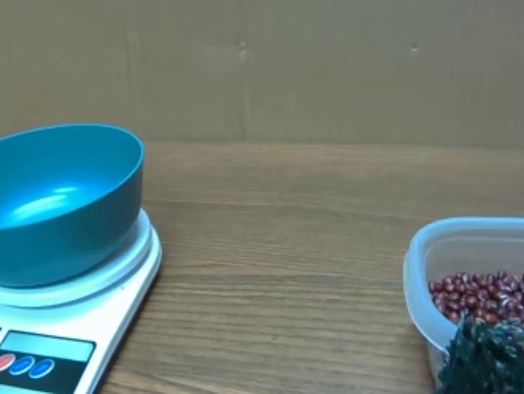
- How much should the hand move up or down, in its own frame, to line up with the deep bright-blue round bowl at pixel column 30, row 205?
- It's 15.6 centimetres down in the gripper's frame.
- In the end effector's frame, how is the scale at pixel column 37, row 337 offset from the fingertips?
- Move the gripper 10.9 centimetres left, 17.8 centimetres down and 18.7 centimetres forward.
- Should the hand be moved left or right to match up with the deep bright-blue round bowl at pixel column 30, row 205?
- Should be left.
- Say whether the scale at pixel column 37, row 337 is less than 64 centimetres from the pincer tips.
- yes
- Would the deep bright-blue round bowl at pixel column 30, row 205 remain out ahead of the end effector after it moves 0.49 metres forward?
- no
